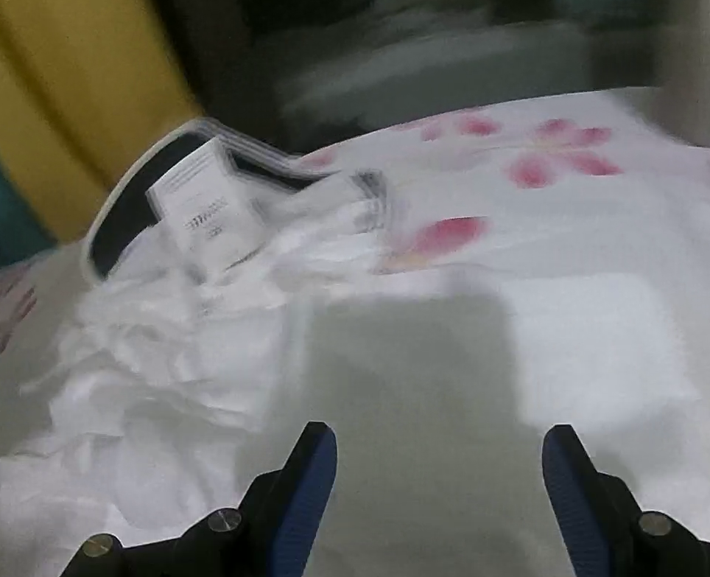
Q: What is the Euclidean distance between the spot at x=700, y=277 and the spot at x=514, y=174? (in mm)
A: roughly 153 mm
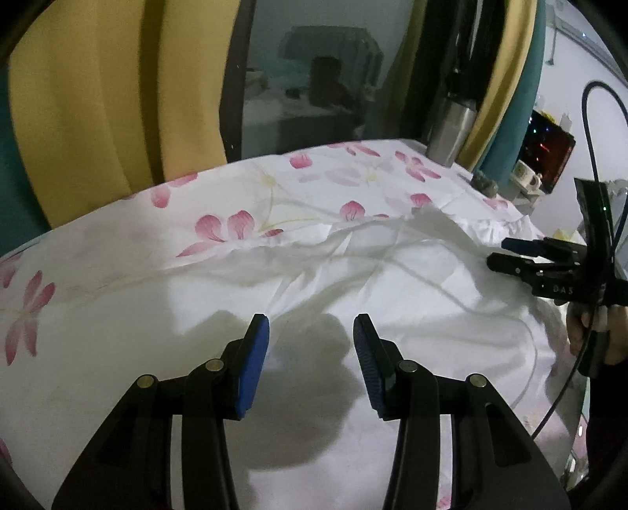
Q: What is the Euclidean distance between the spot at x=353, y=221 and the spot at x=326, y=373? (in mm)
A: roughly 170 mm
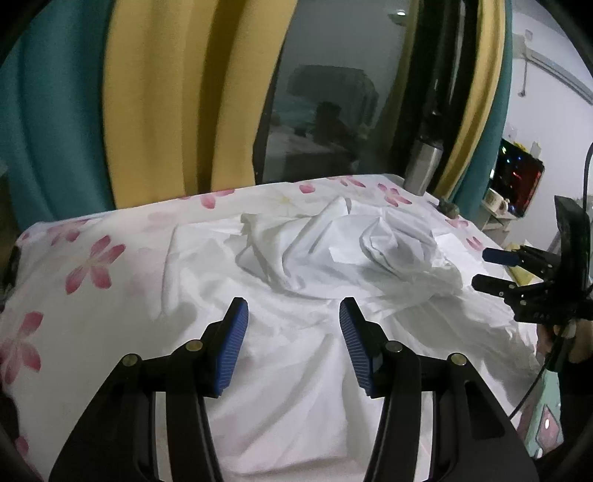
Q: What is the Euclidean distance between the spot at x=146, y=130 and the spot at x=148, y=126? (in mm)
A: roughly 6 mm
